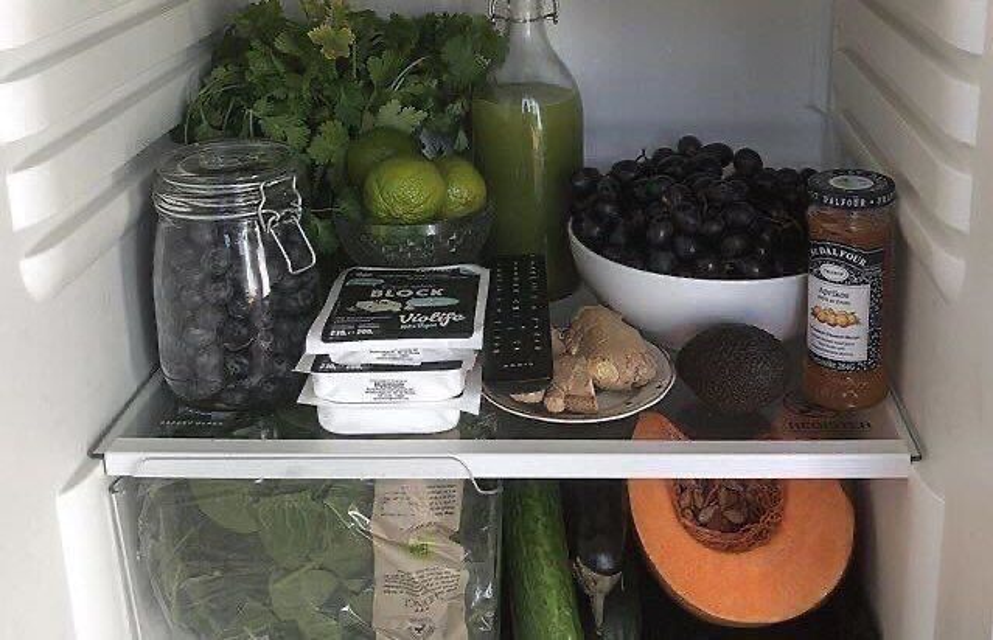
the bunch of grapes located at (x=695, y=213) z distance from camera ... 1.33 metres
the white plate observed depth ... 1.31 metres
viewer distance to the blueberry in jar located at (x=232, y=274) ... 1.28 metres
the white ceramic bowl located at (x=693, y=300) depth estimate ... 1.34 metres
